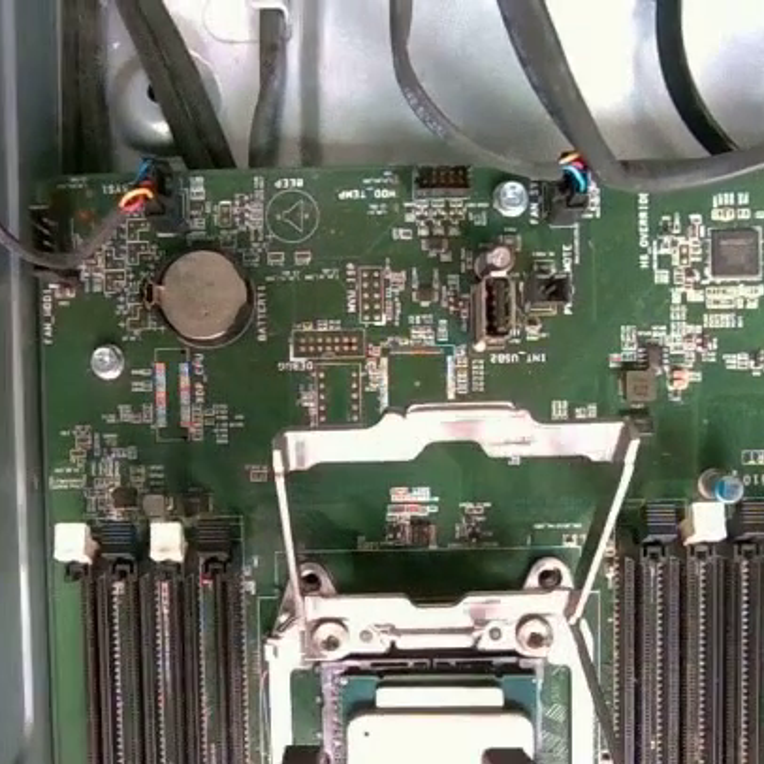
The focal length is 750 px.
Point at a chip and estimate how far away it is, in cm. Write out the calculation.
Location: (732, 245)
Edges: (710, 253), (759, 253)
Apparent span = 759 − 710 = 49 px
True span ≈ 1.1 cm
Distance = focal length × true span / apparent span = 750 × 1.1 / 49 = 16.8 cm
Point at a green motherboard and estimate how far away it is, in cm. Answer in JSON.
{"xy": [761, 320], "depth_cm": 17.1}
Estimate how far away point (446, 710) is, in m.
0.167
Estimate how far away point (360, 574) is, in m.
0.175
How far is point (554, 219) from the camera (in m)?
0.168
